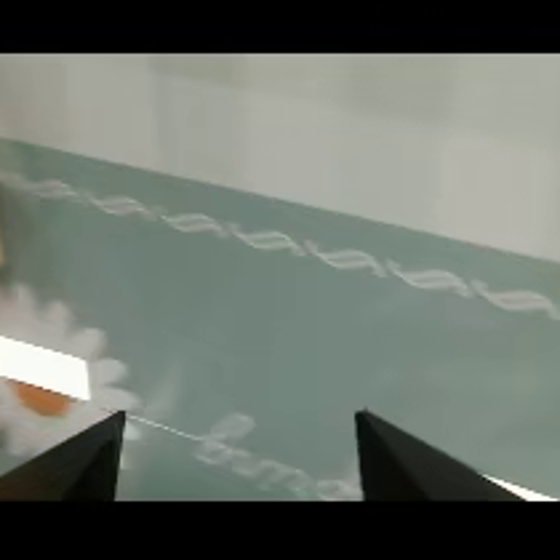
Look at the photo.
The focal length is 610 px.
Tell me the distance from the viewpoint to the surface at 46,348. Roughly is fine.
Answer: It's roughly 0.31 m from the lens.
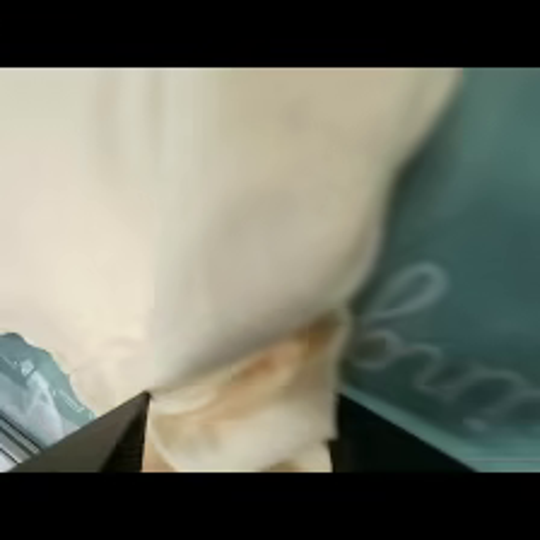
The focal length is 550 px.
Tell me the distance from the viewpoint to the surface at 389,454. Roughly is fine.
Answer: It's roughly 0.14 m from the lens.
